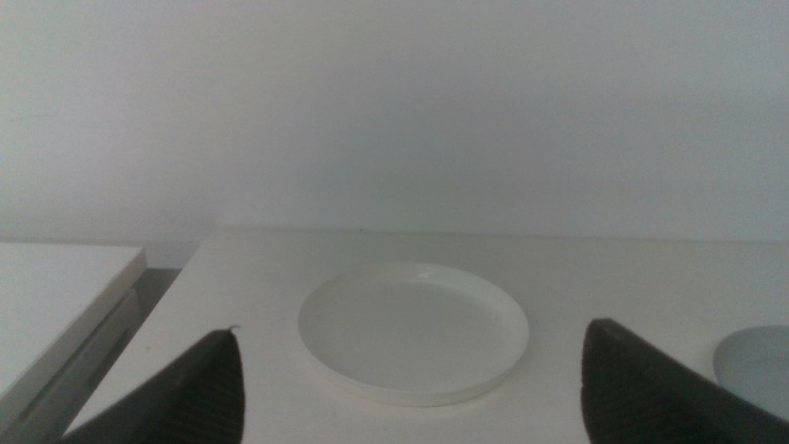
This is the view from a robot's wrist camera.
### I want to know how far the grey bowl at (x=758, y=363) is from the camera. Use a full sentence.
In this image, the depth of the grey bowl at (x=758, y=363) is roughly 44.1 centimetres.

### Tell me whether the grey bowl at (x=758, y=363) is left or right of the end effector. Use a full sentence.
The grey bowl at (x=758, y=363) lies to the gripper's right.

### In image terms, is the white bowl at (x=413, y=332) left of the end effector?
No.

